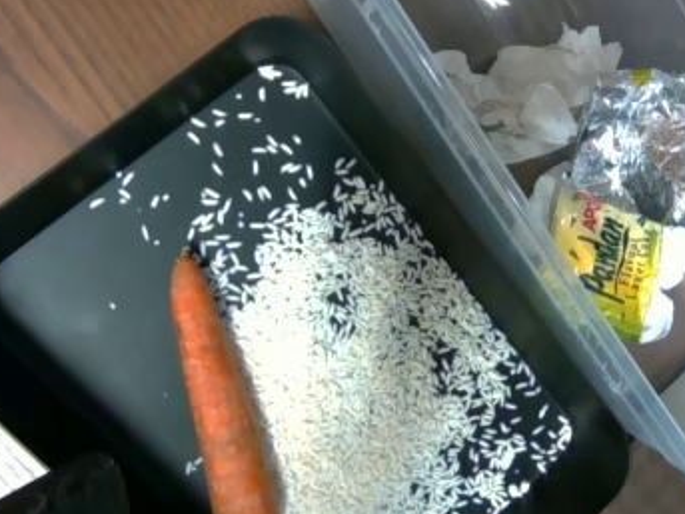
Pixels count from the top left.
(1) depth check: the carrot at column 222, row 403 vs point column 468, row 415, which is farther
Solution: Point column 468, row 415, I'd say.
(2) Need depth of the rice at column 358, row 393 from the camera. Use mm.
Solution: Its depth is about 312 millimeters.
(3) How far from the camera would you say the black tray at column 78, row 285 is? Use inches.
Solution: Maybe 11.4 inches.
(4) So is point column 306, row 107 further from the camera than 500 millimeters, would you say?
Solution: no
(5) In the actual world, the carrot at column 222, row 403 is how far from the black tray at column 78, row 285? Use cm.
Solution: I get 7.9 centimeters.
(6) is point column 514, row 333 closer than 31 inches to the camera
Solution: yes
